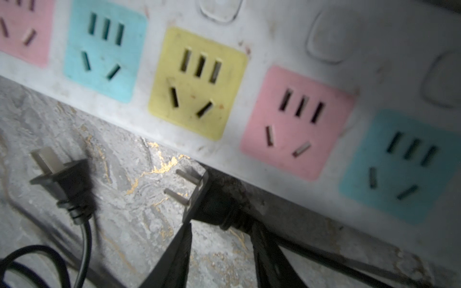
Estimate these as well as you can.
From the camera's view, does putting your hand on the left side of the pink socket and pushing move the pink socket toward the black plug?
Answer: No
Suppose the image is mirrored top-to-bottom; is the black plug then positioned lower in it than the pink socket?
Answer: No
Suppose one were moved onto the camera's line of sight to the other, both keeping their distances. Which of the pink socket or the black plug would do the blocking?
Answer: The pink socket
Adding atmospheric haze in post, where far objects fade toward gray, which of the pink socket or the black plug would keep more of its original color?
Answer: The pink socket
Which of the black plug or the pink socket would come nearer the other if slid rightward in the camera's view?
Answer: The black plug
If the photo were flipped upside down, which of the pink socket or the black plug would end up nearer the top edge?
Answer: The black plug
